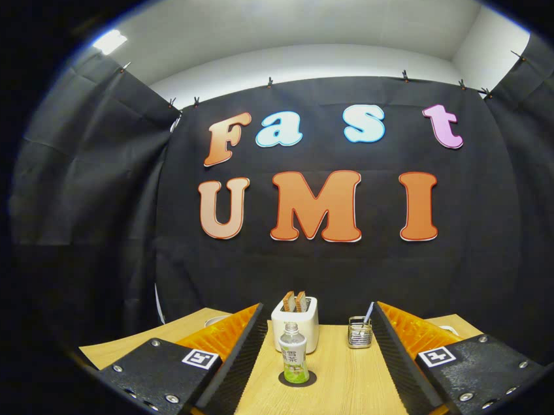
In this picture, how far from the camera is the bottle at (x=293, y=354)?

It's about 30.7 cm away.

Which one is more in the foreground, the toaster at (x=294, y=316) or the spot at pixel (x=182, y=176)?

The toaster at (x=294, y=316) is the nearer one.

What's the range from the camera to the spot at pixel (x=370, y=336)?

The camera is 46.5 cm from the spot at pixel (x=370, y=336).

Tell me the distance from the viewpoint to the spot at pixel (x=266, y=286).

Estimated at 82.0 cm.

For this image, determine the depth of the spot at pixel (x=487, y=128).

Somewhere near 59.6 cm.

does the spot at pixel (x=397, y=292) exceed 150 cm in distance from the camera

No.

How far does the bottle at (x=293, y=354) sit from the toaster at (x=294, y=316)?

roughly 21.0 cm

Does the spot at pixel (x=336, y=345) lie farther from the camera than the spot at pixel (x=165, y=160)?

No.

